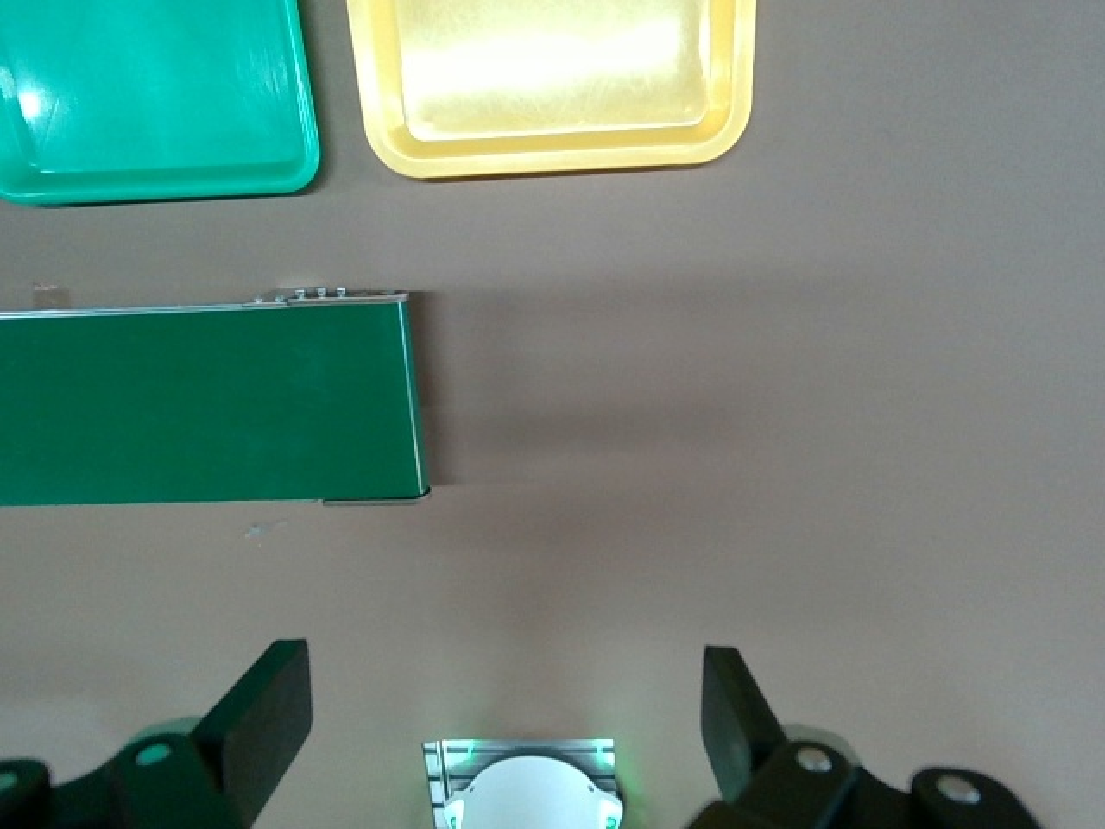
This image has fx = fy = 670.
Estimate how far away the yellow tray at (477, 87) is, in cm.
45.2
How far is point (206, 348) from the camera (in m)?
0.474
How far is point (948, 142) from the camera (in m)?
0.476
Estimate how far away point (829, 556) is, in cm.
59.9
